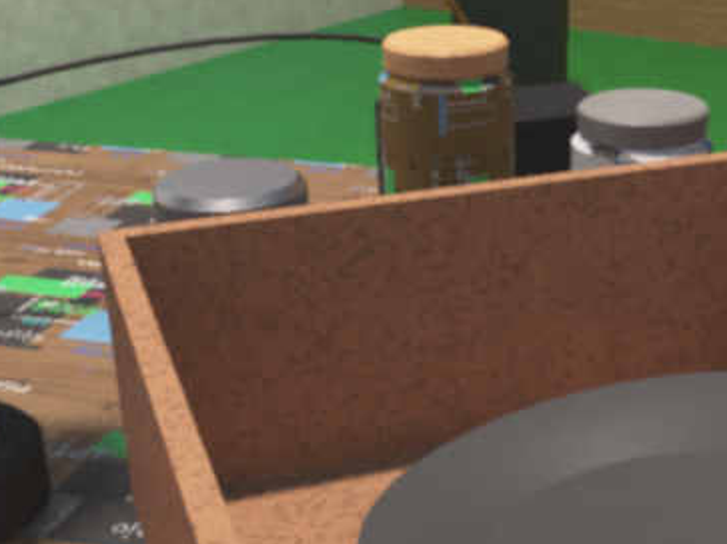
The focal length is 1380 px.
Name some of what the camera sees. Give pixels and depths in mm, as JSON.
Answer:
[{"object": "plate", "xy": [639, 501], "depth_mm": 440}]

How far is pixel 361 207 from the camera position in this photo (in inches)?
22.23

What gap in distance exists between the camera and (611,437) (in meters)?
0.484

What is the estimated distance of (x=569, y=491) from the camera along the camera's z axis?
462 millimetres

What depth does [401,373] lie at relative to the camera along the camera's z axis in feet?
1.957

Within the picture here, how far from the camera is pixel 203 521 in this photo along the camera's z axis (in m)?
0.346

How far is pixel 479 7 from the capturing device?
1.997m

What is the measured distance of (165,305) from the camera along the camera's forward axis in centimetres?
55.7
